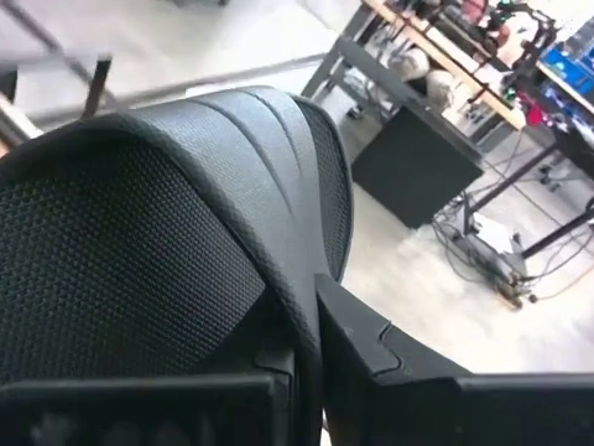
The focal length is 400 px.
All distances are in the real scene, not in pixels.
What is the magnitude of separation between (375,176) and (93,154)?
99.37 inches

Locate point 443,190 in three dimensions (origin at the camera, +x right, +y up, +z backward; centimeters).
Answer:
(85.8, 19.3, -243.0)

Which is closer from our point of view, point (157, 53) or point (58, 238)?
point (58, 238)

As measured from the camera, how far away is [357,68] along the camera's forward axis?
269.0cm

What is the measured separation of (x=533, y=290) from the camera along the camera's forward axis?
286.2cm

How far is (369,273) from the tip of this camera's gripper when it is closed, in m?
2.037

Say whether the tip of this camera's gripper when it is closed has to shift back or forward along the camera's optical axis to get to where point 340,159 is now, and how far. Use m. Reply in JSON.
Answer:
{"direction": "forward", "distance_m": 0.053}

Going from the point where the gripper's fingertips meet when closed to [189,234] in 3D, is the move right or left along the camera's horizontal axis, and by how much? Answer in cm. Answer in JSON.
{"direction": "left", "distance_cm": 3.4}

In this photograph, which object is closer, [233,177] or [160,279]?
[233,177]

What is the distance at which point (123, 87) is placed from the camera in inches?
76.89

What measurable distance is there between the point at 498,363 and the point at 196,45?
2643mm

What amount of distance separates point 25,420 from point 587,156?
3009mm

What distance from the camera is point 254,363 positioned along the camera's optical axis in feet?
0.203

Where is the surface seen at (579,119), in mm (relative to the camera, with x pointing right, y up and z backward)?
(1756, 644, -2601)

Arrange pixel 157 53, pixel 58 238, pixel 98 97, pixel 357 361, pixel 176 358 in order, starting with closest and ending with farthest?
pixel 357 361 → pixel 58 238 → pixel 176 358 → pixel 98 97 → pixel 157 53

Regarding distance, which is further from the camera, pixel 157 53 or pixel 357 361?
pixel 157 53

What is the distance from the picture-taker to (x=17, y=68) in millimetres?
434

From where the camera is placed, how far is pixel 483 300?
2556 millimetres

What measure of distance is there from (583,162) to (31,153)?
9.838 feet

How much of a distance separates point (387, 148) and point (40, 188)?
2451mm

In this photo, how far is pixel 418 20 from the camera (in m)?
2.604

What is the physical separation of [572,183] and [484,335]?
3.587 meters

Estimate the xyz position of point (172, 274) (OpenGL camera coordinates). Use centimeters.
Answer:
(-3.5, -1.5, -11.3)

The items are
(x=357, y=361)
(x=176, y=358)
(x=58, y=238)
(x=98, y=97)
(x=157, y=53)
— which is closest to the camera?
(x=357, y=361)

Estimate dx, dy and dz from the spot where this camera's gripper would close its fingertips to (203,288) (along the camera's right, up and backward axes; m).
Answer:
(-0.031, -0.001, -0.008)

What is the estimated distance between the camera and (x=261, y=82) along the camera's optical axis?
279.6cm

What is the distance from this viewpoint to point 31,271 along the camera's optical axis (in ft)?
0.303
